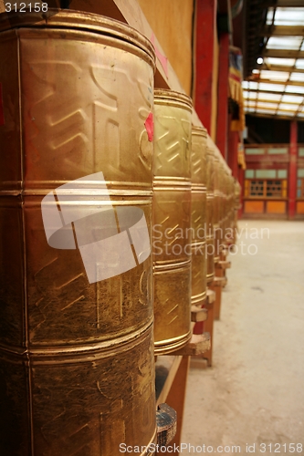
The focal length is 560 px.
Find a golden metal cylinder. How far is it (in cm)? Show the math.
Pixel: (171, 221)
Edge pixels: (171, 350), (172, 91)
Size in pixels = sqrt((172 - 171)**2 + (350 - 91)**2) = 259 px
Physical size ~ 101.7 cm
Distance from the camera = focal length * physical size / size in pixels = 560 * 101.7 / 259 = 219.9 cm
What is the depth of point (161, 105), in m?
2.140
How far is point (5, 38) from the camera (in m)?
1.833
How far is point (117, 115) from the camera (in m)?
1.867
